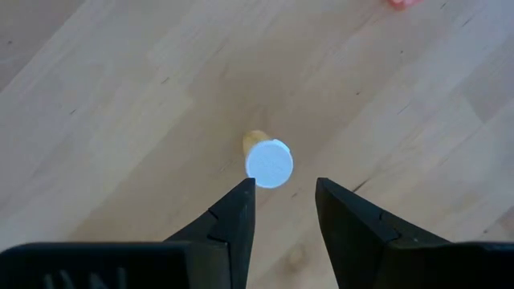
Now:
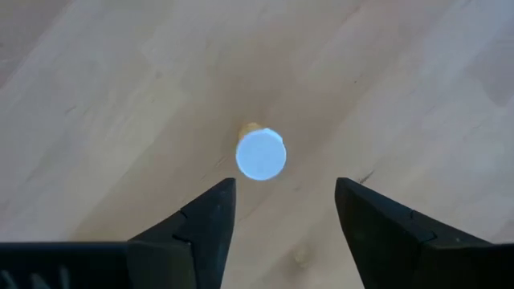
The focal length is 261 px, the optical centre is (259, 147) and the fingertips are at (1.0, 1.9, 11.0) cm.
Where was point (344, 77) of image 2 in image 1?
[345, 90]
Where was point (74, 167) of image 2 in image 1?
[76, 167]
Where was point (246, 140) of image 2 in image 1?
[255, 150]
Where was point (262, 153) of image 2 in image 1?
[271, 163]
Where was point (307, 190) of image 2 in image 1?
[306, 195]
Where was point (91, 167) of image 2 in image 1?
[94, 168]
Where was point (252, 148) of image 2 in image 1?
[261, 158]
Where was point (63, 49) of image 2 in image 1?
[69, 51]
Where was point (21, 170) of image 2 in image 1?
[22, 169]
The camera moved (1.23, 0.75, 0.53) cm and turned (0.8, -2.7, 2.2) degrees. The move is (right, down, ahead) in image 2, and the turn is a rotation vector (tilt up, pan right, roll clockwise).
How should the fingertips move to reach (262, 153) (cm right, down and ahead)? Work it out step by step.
Same point in image 1: (271, 163)
Lens distortion: small
With the camera's turn undone = (271, 163) rotated by (-0.8, 2.7, -2.2) degrees = (284, 166)
Disparity in x = 284 − 262 = 22 px
Pixels from centre = 284 − 259 = 25 px
Depth = (focal length × move right − pixels from centre × move ahead) / disparity = (261 × 1.23 − 25 × 0.53) / 22 = (321.03 − 13.25) / 22 = 307.78 / 22 = 14.0 cm
Right of the camera = (x − centre x) × depth / focal length = (262 − 259) × 14.0 / 261 = 0.2 cm
Down from the camera = (y − centre y) × depth / focal length = (153 − 147) × 14.0 / 261 = 0.3 cm
From the fingertips = (right, down, depth) − fingertips = (0.2, 0.3, 14.0) − (1.0, 1.9, 11.0) = (-0.8, -1.6, 3.0) cm
Would closing now pinch that exact spot? no
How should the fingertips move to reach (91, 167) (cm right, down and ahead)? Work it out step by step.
Same point in image 1: (94, 168)
Lens distortion: small
With the camera's turn undone = (94, 168) rotated by (-0.8, 2.7, -2.2) degrees = (111, 177)
Disparity in x = 111 − 91 = 20 px
Pixels from centre = 111 − 259 = -148 px
Depth = (focal length × move right − pixels from centre × move ahead) / disparity = (261 × 1.23 − (-148) × 0.53) / 20 = (321.03 − (-78.44)) / 20 = 399.47 / 20 = 20.0 cm
Right of the camera = (x − centre x) × depth / focal length = (91 − 259) × 20.0 / 261 = -12.9 cm
Down from the camera = (y − centre y) × depth / focal length = (167 − 147) × 20.0 / 261 = 1.5 cm
From the fingertips = (right, down, depth) − fingertips = (-12.9, 1.5, 20.0) − (1.0, 1.9, 11.0) = (-13.9, -0.4, 9.0) cm
Would closing now pinch that exact spot? no
